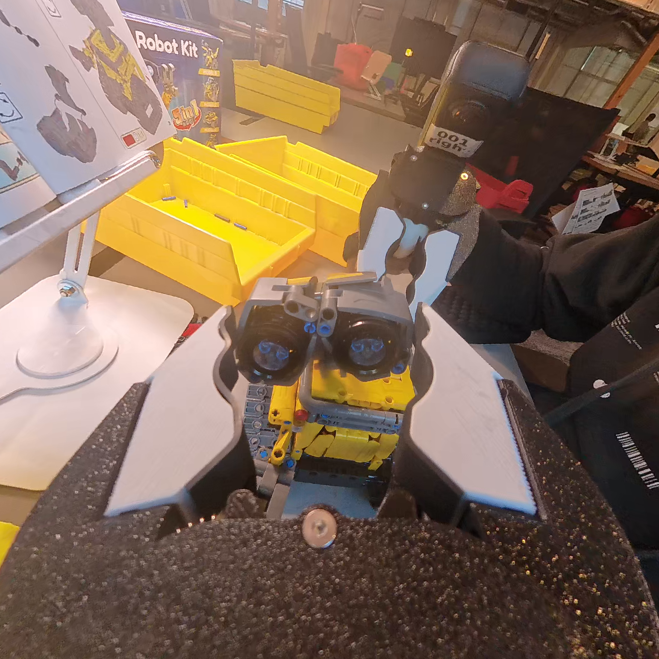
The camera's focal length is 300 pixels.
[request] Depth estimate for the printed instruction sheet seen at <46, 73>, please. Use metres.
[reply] Around 0.182 m.
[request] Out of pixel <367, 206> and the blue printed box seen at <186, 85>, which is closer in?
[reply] It looks like pixel <367, 206> is nearer.
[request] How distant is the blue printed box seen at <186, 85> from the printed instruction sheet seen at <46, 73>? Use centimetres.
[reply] Just about 44.6 cm.
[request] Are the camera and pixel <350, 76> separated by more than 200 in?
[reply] no
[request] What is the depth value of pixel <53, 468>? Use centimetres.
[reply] Around 22.1 cm.
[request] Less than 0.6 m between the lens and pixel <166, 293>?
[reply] yes
